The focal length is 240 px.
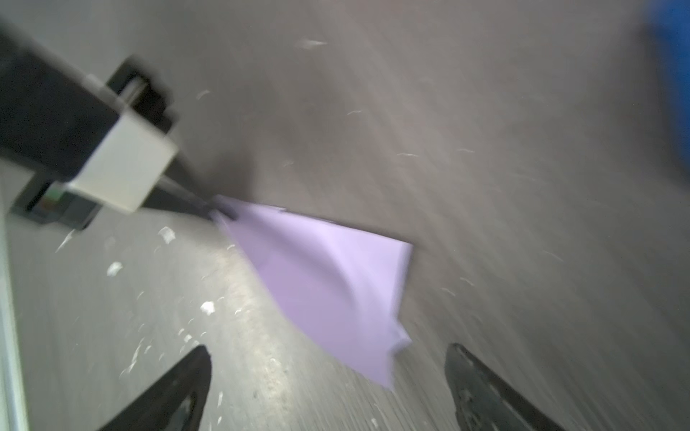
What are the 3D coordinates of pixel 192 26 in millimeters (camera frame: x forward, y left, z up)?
(266, 152, 198)

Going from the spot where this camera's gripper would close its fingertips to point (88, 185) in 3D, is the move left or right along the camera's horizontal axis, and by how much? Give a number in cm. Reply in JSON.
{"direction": "left", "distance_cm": 8.2}

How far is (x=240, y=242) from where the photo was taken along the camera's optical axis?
207 millimetres

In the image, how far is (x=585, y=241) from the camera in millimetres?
161

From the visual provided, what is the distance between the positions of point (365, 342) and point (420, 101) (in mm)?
183

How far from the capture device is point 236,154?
22.4 centimetres

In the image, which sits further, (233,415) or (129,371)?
(129,371)

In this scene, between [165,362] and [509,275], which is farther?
[165,362]

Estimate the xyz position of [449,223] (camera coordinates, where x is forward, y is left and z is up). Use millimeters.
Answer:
(179, -88, -4)

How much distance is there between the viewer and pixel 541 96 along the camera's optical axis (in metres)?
0.184

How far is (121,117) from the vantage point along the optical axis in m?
0.083

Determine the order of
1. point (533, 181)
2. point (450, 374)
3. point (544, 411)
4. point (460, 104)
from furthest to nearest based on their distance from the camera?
point (460, 104), point (533, 181), point (544, 411), point (450, 374)

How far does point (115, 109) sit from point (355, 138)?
157 millimetres

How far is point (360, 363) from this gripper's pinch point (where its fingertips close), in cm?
9.3

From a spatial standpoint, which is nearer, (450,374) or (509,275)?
(450,374)

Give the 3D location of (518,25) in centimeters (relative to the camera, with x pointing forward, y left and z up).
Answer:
(19.8, -15.4, 14.8)

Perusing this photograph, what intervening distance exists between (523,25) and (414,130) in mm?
120

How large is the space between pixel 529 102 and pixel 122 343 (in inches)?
14.99

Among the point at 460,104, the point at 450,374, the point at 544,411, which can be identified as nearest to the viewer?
the point at 450,374

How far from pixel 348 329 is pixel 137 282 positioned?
0.629 ft

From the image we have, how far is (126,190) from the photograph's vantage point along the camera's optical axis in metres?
0.091

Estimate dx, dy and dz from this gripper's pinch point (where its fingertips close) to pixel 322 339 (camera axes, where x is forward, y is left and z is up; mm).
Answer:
(86, 5, -34)

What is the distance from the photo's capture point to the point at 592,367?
14.8cm

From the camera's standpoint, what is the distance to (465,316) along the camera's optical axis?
0.166 meters

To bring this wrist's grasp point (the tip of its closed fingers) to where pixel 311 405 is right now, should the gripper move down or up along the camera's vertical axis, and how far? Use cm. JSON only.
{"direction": "down", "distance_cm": 7.5}

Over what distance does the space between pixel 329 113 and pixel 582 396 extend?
9.95 inches

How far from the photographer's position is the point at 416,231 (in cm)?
18.2
